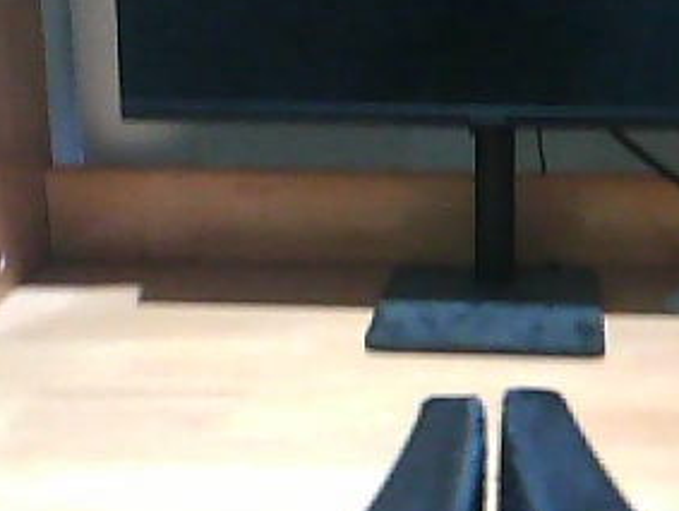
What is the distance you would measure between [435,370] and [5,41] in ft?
1.413

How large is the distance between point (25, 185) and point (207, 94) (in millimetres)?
197

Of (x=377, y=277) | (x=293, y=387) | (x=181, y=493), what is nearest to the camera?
(x=181, y=493)

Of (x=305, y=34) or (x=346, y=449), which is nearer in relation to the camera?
(x=346, y=449)

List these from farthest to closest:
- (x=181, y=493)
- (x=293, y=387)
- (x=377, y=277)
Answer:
(x=377, y=277) → (x=293, y=387) → (x=181, y=493)

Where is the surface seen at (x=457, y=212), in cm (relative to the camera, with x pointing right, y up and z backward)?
(10.2, 3.7, -101.9)

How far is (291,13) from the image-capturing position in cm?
87.5

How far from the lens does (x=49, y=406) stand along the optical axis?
2.569ft

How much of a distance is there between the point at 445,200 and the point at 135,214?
0.265 meters

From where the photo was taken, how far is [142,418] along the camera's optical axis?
2.486 feet

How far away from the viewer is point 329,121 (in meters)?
0.866

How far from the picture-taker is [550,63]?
0.826 meters

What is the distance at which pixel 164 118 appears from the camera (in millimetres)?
913

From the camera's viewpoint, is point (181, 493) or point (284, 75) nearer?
point (181, 493)

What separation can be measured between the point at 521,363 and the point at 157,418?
0.805 feet

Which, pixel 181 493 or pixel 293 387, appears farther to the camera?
pixel 293 387

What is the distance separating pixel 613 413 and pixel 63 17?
60.1 cm

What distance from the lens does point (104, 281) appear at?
1.000 metres

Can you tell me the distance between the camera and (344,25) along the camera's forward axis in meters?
0.849

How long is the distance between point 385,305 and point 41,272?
12.10 inches

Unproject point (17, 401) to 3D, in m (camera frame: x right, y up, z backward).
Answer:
(-0.199, -0.091, -0.789)

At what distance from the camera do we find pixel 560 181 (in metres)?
1.010

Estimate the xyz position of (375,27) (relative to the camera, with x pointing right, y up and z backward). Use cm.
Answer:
(2.6, 16.4, -84.6)
